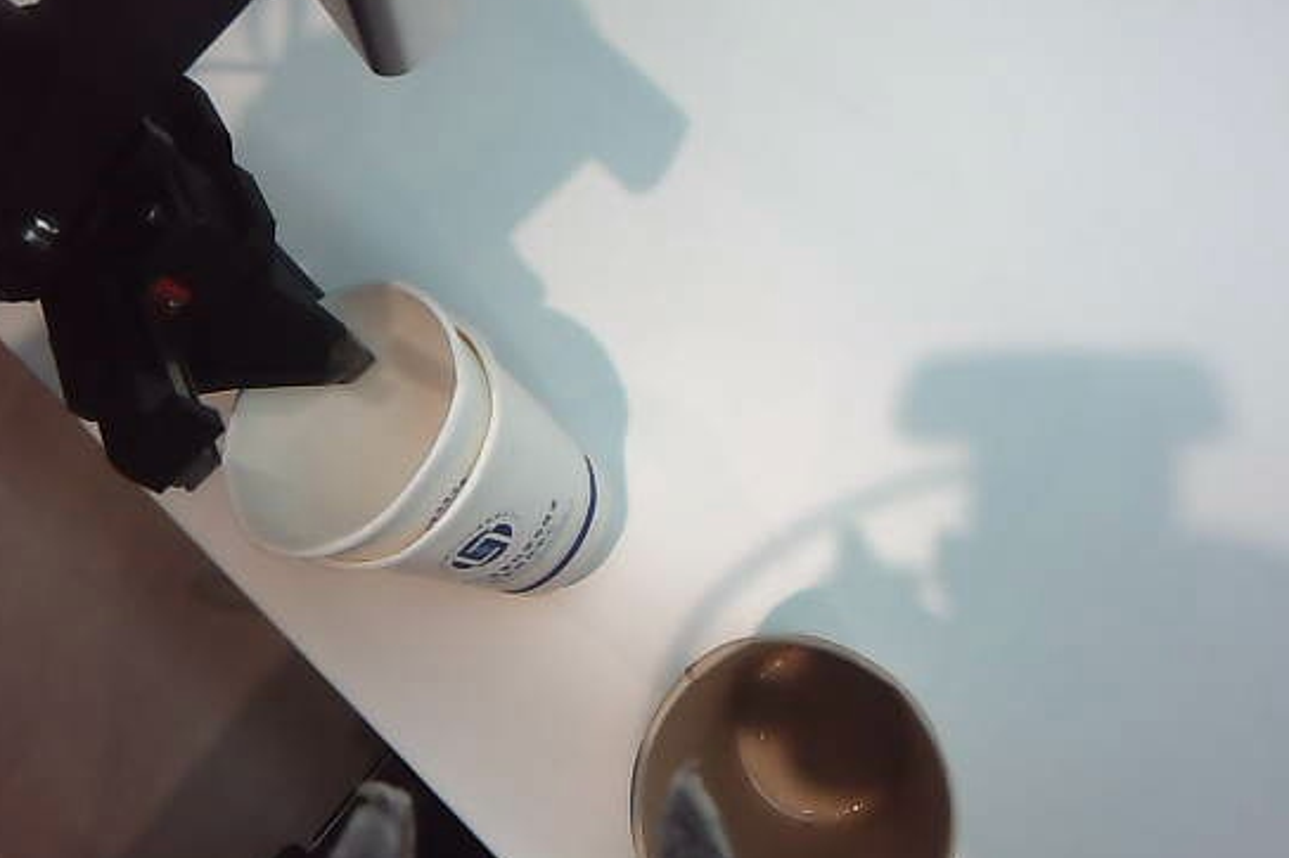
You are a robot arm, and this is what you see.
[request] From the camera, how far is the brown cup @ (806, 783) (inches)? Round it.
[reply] 13
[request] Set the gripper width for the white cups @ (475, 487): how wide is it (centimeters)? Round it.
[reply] 6
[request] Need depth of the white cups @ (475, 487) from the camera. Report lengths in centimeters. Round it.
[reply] 26
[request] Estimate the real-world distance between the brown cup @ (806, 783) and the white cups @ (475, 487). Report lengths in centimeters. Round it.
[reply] 15
